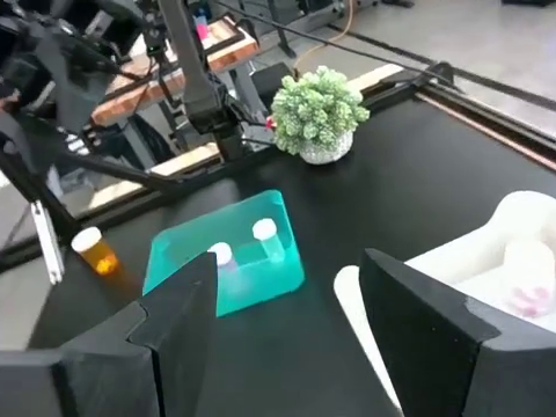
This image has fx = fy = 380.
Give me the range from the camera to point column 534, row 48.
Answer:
256.7 cm
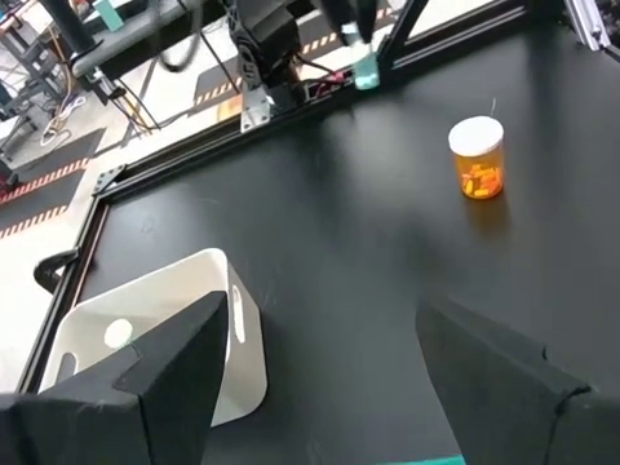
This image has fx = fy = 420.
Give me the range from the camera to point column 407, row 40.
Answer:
63.4 cm
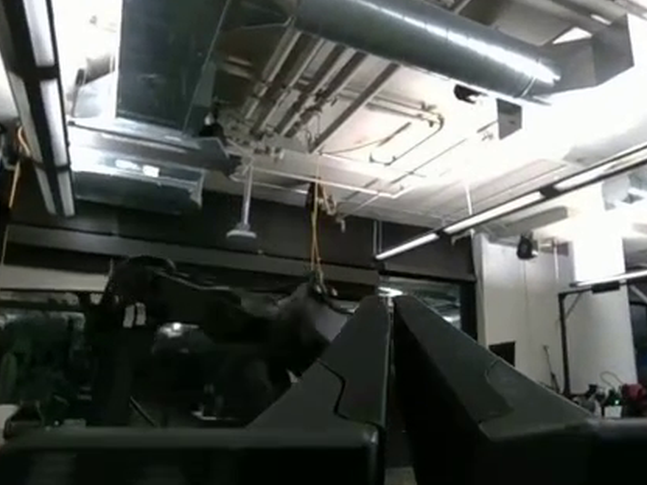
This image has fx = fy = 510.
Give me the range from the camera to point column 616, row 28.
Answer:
255.4 cm
